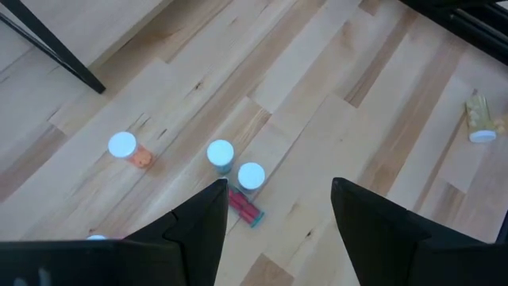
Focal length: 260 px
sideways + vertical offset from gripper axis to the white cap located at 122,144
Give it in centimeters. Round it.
14 left, then 3 down
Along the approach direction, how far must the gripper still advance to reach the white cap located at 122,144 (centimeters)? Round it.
14
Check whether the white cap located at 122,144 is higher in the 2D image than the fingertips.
yes
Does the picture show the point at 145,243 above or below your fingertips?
below
